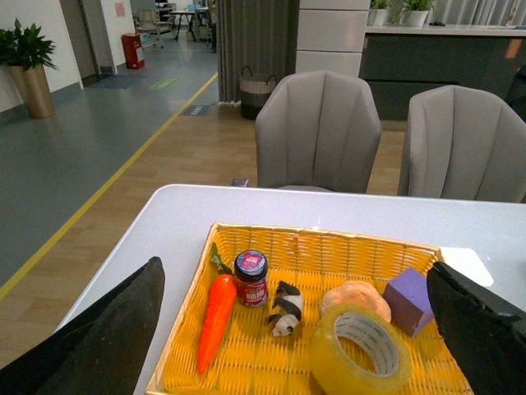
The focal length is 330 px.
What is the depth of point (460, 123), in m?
0.97
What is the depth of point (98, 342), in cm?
6.7
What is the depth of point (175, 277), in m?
0.56
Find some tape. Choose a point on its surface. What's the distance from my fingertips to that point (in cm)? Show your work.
Where the fingertips would meet: at (290, 270), depth ≈ 10.2 cm
Tape: at (329, 373), depth ≈ 35.5 cm
Forward = object depth − fingertip depth = 35.5 − 10.2 = 25.3 cm
Right of the fingertips ≈ 6.4 cm
Down from the fingertips ≈ 16.5 cm
Straight-line distance = √(forward² + right² + down²) = √(25.3² + 6.4² + 16.5²) = 30.9 cm
